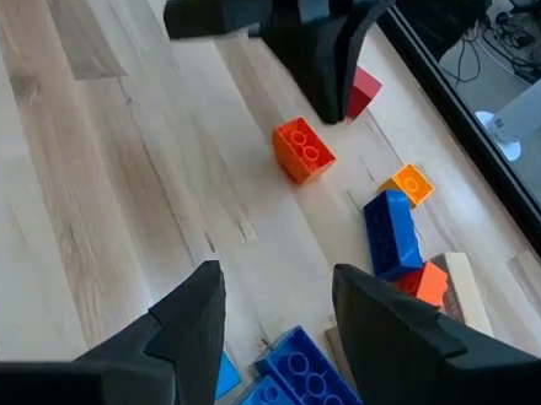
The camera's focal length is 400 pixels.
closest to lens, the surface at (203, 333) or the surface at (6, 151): the surface at (203, 333)
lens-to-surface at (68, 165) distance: 26.4 centimetres
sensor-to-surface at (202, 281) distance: 9.2 centimetres
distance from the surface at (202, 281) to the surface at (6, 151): 23.1 centimetres
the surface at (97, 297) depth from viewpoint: 23.2 centimetres
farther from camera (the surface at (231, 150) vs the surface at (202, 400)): the surface at (231, 150)
